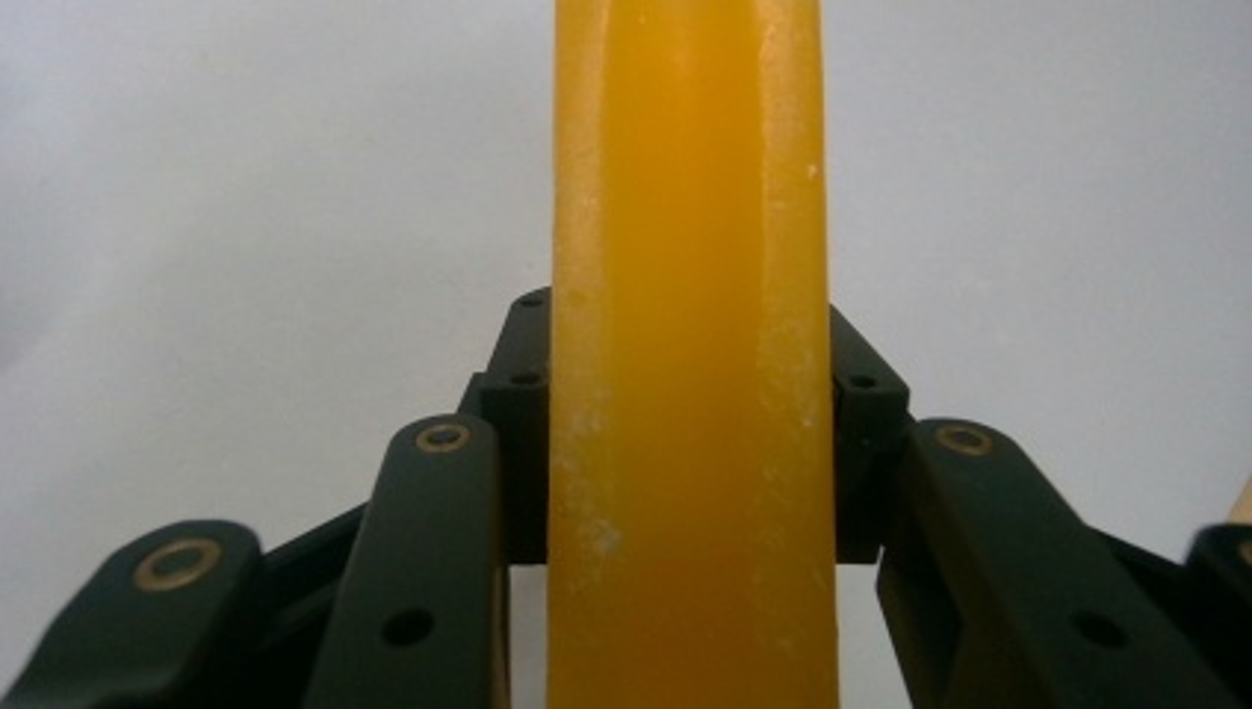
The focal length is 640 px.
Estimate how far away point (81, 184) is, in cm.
16.1
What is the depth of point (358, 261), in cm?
16.9
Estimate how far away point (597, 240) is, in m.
0.075
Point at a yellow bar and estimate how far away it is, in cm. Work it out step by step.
Pixel: (692, 488)
Edges: (553, 354), (828, 354)
Span in the image = 828 - 553 = 275 px
Actual span ≈ 3.2 cm
Distance = focal length × actual span / span in the image = 640 × 3.2 / 275 = 7.4 cm
